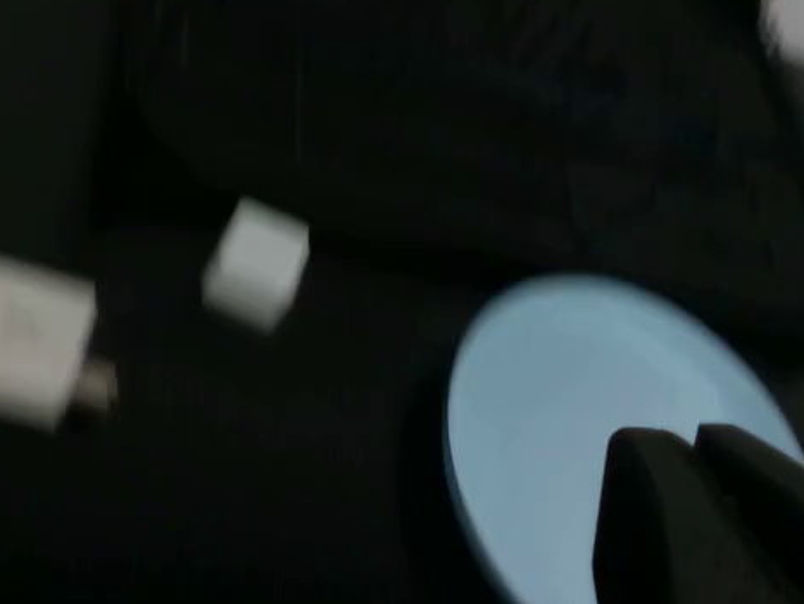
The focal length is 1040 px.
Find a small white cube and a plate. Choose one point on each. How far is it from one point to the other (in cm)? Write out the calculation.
Small white cube: at (257, 264), depth ≈ 46.8 cm
Plate: at (568, 359), depth ≈ 52.1 cm
Difference across the image ≈ 16.1 cm
Depth difference = 52.1 - 46.8 = 5.3 cm
Straight-line distance = √(difference across the image² + depth difference²) = √(16.1² + 5.3²) = 16.9 cm
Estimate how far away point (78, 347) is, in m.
0.40
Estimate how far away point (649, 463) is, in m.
0.10
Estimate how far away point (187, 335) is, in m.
0.46
